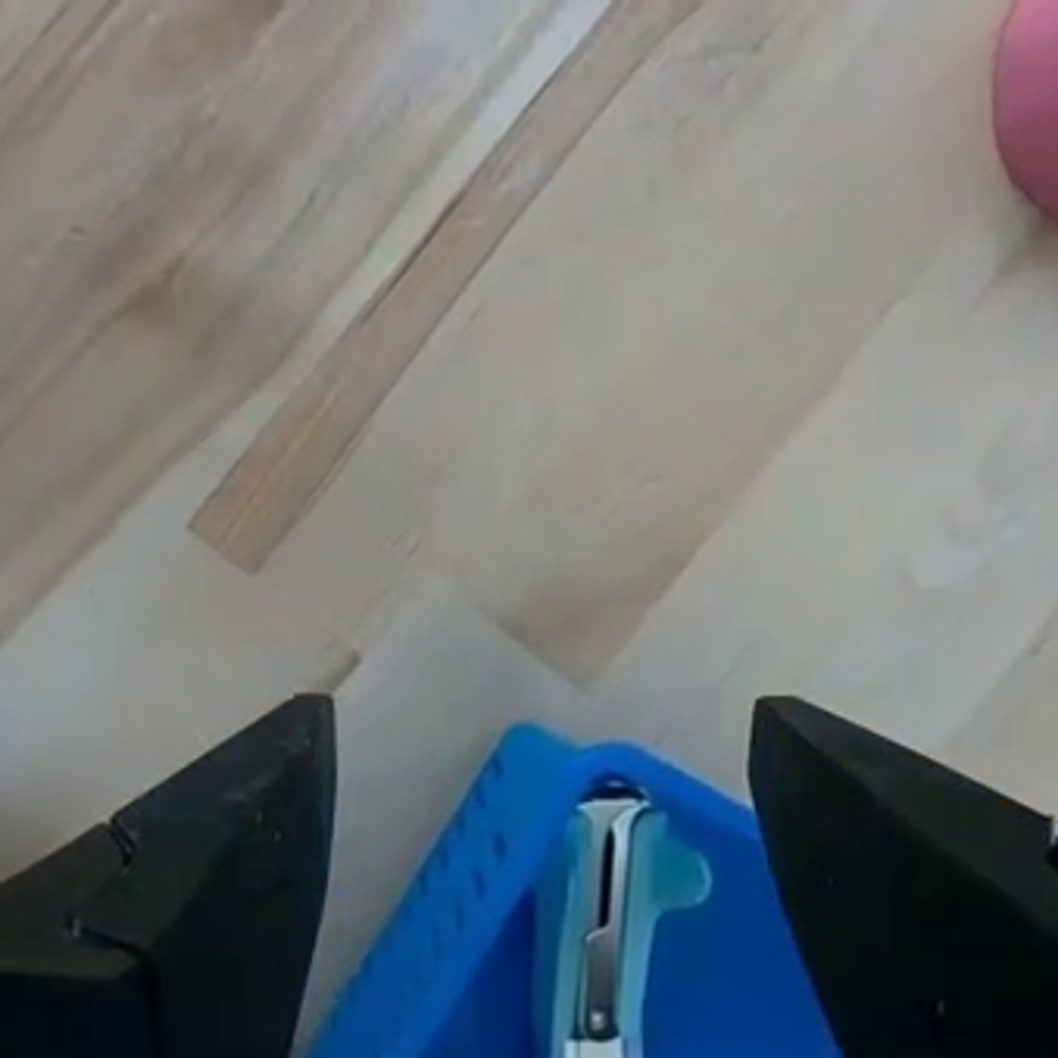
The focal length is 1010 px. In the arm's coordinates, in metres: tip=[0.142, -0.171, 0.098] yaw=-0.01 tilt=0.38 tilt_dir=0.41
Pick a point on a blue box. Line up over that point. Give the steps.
Blue box: pixel (585, 937)
Where the gripper would land: (328, 572)
Gap right in the image ≈ 0.042 m
Gap up in the image ≈ -0.071 m
Image right, in the arm's axes = (cos(yaw), sin(yaw)) = (cos(-0.01), sin(-0.01)) = (1.000, -0.010)
Image up, in the arm's axes = (-sin(yaw), cos(yaw)) = (0.010, 1.000)
Move = gap right * image right + gap up * image up = 0.042 * (1.000, -0.010) + (-0.071) * (0.010, 1.000) = (0.041, -0.071) m
Target = tip + move = (0.142, -0.171) + (0.041, -0.071) = (0.183, -0.242) m
Distance to move = sqrt(0.041^2 + (-0.071)^2) = 0.082 m
Already lined up (within 0.02 m)? 0.082 >= 0.02, so no
